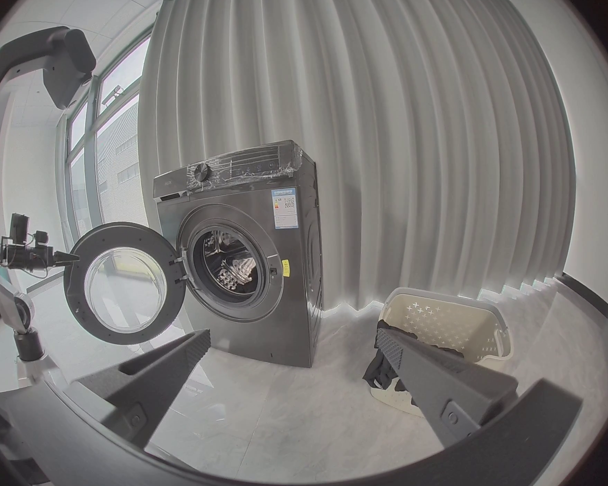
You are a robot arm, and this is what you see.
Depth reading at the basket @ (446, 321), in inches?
20.1 inches.

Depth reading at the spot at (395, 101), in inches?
26.4 inches.

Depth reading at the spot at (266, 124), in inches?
33.5 inches.

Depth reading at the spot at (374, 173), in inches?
32.9 inches.

